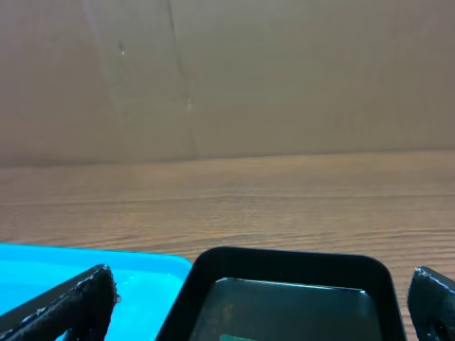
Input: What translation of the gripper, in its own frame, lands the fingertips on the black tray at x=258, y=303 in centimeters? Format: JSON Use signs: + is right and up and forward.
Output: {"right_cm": 0, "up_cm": -17, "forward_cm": 15}
